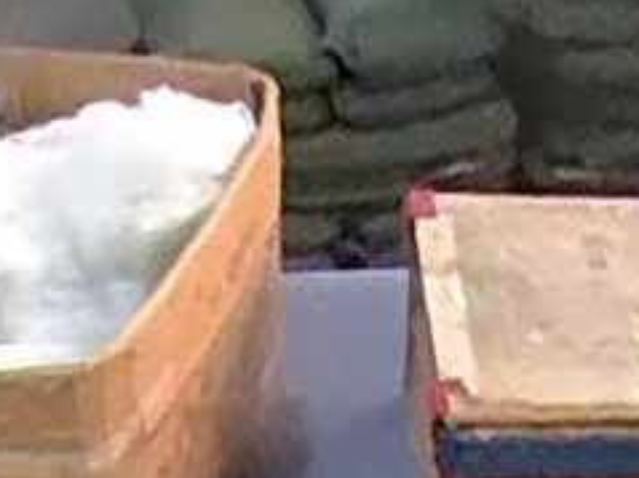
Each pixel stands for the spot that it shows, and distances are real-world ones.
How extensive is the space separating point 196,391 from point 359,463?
173mm

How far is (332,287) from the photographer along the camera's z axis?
3.543ft

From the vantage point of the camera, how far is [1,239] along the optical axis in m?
0.71

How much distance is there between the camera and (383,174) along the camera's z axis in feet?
6.22

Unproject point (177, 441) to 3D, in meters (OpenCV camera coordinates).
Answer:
(-0.060, 0.087, 0.699)

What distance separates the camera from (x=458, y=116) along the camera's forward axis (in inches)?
75.09

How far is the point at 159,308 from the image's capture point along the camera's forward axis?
66.2 centimetres

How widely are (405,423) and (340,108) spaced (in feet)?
3.22

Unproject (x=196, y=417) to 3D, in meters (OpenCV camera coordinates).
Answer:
(-0.054, 0.079, 0.723)

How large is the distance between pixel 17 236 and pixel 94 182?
0.138ft

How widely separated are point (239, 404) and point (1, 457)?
178 mm

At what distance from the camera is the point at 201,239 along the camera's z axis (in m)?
0.70

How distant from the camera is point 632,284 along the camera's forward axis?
810 millimetres

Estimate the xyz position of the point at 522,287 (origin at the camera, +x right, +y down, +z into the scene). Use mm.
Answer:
(96, 23, 796)

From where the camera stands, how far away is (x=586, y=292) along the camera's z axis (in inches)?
31.37

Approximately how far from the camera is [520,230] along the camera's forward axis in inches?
33.04
